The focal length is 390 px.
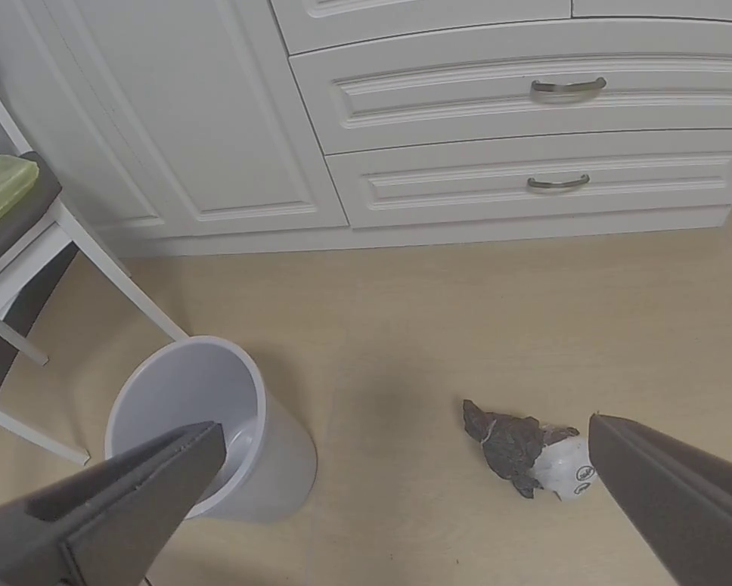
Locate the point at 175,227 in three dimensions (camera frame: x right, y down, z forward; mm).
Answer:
(-457, -143, 876)

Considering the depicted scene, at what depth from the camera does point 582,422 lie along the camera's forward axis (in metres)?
0.54

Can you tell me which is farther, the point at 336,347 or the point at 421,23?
the point at 336,347

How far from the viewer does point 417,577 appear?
0.48 metres

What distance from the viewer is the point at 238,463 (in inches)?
24.94

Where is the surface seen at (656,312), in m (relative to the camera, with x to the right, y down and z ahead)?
(0.512, 0.051, 0.591)

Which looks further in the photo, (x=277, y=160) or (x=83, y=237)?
(x=277, y=160)

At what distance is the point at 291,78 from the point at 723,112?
0.69 meters

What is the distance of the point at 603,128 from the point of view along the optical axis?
1.647ft

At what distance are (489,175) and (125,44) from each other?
64.8 centimetres

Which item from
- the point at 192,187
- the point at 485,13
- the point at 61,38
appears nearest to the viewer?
the point at 485,13

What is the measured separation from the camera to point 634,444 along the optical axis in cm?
7.3

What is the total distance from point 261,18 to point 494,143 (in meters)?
0.40

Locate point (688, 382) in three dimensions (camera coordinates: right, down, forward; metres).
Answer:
(0.511, 0.163, 0.509)

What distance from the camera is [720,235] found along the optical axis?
0.62 meters

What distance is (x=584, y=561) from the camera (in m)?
0.43

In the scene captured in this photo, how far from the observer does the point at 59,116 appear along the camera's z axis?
2.062 ft

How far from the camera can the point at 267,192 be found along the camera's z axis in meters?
0.74

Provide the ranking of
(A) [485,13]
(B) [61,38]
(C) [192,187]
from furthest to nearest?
(C) [192,187] > (B) [61,38] > (A) [485,13]

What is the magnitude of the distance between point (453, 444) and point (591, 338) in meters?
0.29

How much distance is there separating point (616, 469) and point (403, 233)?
0.72 metres

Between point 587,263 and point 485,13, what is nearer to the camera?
point 485,13

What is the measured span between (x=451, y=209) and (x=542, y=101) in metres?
0.27
